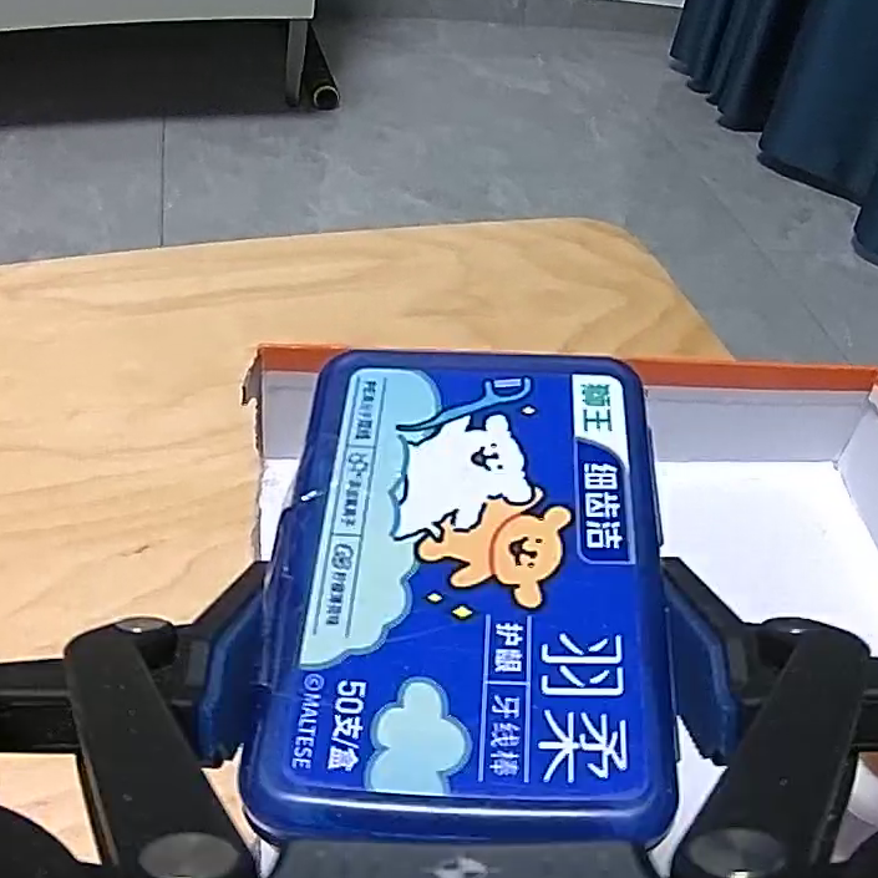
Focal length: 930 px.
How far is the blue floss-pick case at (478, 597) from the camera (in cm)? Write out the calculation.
Actual size ≈ 5.6 cm
Endpoints: (263, 597), (663, 597)
Size in the image = 663 − 263 = 400 px
Depth = focal length × actual size ÷ size in the image = 930 × 5.6 ÷ 400 = 13.0 cm
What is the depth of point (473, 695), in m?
0.115
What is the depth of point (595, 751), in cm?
10.8
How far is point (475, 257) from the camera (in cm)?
42.4
